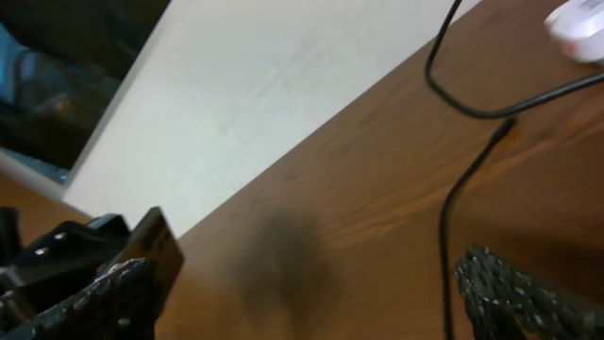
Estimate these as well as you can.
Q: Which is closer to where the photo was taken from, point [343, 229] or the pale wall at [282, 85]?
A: point [343, 229]
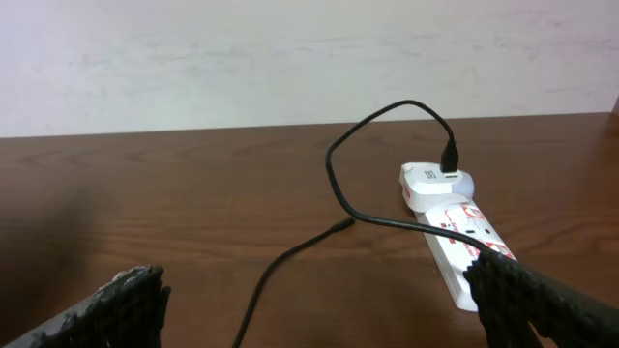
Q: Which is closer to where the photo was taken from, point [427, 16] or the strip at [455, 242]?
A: strip at [455, 242]
